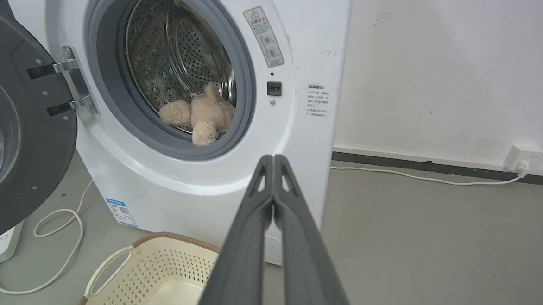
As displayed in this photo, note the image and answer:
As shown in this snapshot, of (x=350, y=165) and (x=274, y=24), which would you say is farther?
(x=350, y=165)

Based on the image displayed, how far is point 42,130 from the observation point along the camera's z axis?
0.405 m

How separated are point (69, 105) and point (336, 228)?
2.417ft

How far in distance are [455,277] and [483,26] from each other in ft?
2.275

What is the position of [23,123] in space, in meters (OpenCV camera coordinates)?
(-0.442, -0.052, 0.377)

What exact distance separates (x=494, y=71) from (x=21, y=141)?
1.193 meters

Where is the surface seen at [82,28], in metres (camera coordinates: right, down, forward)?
(-0.338, -0.222, 0.381)

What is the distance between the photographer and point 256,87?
0.359m

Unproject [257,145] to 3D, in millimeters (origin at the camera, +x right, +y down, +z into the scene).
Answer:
(-26, -13, 413)

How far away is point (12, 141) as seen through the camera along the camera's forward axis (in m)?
0.378

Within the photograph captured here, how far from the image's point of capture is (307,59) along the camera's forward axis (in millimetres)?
294

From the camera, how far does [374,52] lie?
2.421 feet

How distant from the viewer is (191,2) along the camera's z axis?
0.305 meters

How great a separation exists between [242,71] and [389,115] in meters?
0.678

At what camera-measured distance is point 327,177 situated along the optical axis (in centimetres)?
38.7

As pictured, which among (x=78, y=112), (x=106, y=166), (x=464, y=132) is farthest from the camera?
(x=464, y=132)

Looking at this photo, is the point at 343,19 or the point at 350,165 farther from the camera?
the point at 350,165

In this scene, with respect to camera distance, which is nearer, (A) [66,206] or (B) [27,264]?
(B) [27,264]

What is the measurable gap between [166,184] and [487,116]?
3.311 ft

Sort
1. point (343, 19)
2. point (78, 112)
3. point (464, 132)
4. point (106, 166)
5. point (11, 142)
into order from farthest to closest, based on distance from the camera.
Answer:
point (464, 132), point (106, 166), point (78, 112), point (11, 142), point (343, 19)

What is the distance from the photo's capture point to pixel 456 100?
74.0 centimetres

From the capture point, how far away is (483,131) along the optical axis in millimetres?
767

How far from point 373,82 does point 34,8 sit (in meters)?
0.878
